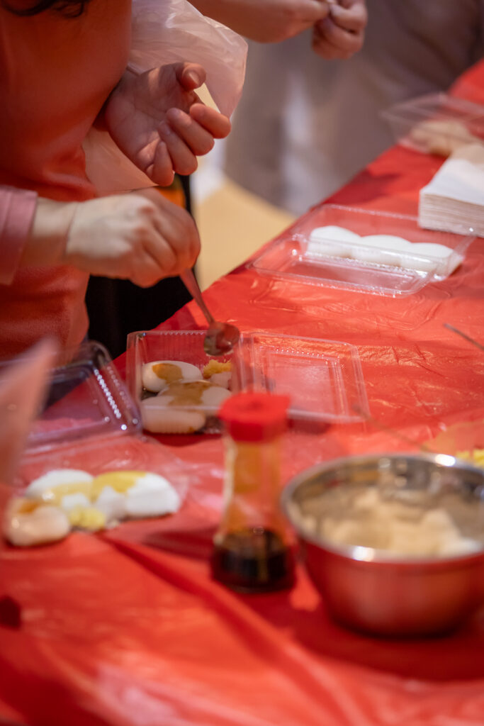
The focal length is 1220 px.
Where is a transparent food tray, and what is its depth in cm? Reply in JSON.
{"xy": [266, 369], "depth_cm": 106.6}
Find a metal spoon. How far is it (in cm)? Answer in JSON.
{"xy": [216, 329], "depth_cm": 109.3}
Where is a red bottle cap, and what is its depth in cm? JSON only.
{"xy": [254, 416], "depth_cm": 78.9}
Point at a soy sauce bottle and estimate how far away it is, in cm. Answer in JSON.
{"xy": [253, 497], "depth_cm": 80.9}
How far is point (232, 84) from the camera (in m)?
1.332
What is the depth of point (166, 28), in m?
1.276
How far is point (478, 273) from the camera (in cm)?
131.6
